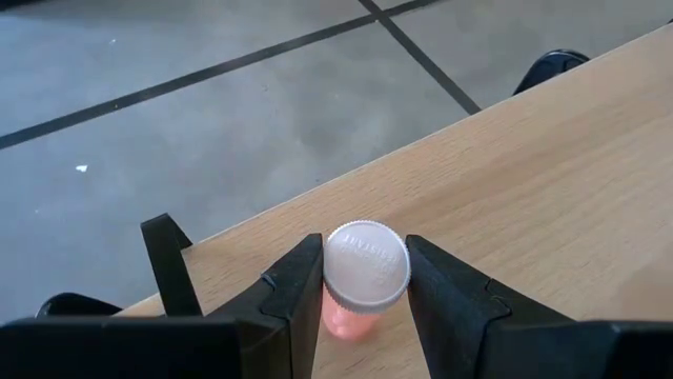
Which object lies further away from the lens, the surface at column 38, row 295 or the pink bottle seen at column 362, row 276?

the surface at column 38, row 295

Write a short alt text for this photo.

A black gripper holds a pink bottle with a white cap over a wooden table.

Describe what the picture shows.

Seen from above, two black gripper fingers close around a white-capped pink bottle at a light wooden tabletop, with a grey floor crossed by dark lines beyond the table's edge.

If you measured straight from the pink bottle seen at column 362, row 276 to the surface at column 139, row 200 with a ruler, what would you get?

140.3 cm

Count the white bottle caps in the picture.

There is one white bottle cap.

